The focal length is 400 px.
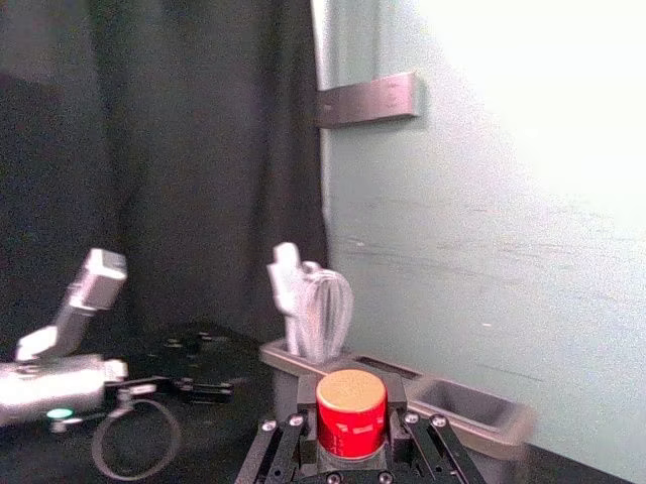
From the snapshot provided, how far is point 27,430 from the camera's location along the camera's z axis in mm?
518

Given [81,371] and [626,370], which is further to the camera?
[626,370]

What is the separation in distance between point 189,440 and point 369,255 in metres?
0.59

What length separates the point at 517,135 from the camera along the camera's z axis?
0.73 meters

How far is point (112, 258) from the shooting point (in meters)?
0.36

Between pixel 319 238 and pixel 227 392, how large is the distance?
23.77 inches

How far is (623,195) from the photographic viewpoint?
63.7 cm

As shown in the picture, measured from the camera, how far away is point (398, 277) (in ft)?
3.04

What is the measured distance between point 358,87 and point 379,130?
106mm

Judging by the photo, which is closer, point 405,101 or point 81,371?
point 81,371

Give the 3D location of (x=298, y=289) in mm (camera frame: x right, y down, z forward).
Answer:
(-23, 45, 378)

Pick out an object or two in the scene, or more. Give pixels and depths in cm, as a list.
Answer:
- red cap (352, 413): 13.6 cm

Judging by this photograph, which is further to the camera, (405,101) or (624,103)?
(405,101)

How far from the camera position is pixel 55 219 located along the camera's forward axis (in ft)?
2.38

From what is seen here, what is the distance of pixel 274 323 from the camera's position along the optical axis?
103.3cm

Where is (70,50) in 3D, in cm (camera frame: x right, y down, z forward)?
(-44.8, -34.2, 70.0)

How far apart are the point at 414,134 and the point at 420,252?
258 mm

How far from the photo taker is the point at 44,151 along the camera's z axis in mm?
700
